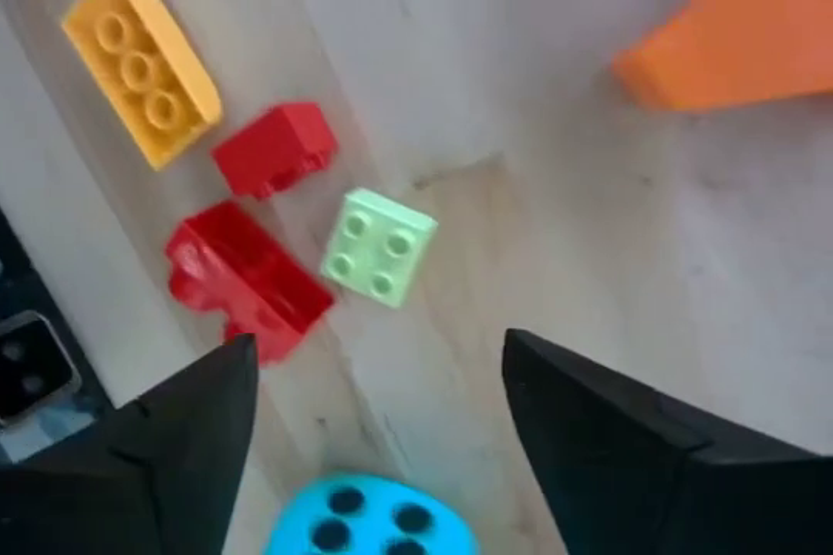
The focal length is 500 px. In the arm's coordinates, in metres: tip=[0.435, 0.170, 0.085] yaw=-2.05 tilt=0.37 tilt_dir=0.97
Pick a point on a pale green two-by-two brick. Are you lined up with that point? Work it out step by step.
Pale green two-by-two brick: at (381, 236)
Where the gripper would land: (458, 257)
Offset right in the picture ≈ -0.023 m
Offset up in the picture ≈ 0.010 m
Picture right, in the arm's axes = (cos(yaw), sin(yaw)) = (cos(-2.05), sin(-2.05)) = (-0.461, -0.887)
Picture up, in the arm's axes = (-sin(yaw), cos(yaw)) = (0.887, -0.461)
Move = offset right × picture right + offset up × picture up = -0.023 × (-0.461, -0.887) + 0.010 × (0.887, -0.461) = (0.019, 0.016) m
Target = tip + move = (0.435, 0.170) + (0.019, 0.016) = (0.454, 0.186) m
Length of the move = √(0.019² + 0.016²) = 0.025 m
Lined up (within 0.02 m)? 0.025 ≥ 0.02, so no
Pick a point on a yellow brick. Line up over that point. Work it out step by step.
Yellow brick: at (124, 33)
Where the gripper would land: (458, 257)
Offset right in the picture ≈ -0.118 m
Offset up in the picture ≈ 0.080 m
Picture right, in the arm's axes = (cos(yaw), sin(yaw)) = (cos(-2.05), sin(-2.05)) = (-0.461, -0.887)
Picture up, in the arm's axes = (-sin(yaw), cos(yaw)) = (0.887, -0.461)
Move = offset right × picture right + offset up × picture up = -0.118 × (-0.461, -0.887) + 0.080 × (0.887, -0.461) = (0.125, 0.068) m
Target = tip + move = (0.435, 0.170) + (0.125, 0.068) = (0.560, 0.238) m
Length of the move = √(0.125² + 0.068²) = 0.142 m
Lined up to begin with (within 0.02 m)? 0.142 ≥ 0.02, so no
